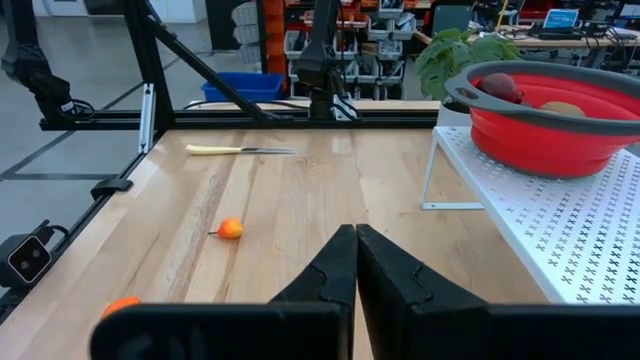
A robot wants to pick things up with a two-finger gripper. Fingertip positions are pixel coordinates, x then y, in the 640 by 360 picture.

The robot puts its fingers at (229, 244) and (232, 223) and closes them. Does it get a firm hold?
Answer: Yes

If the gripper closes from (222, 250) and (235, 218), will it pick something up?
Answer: Yes

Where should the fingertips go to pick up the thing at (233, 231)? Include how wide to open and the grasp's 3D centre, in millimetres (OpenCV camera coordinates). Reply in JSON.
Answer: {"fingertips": [[218, 224], [251, 238]], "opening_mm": 59, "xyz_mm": [-122, 70, 456]}

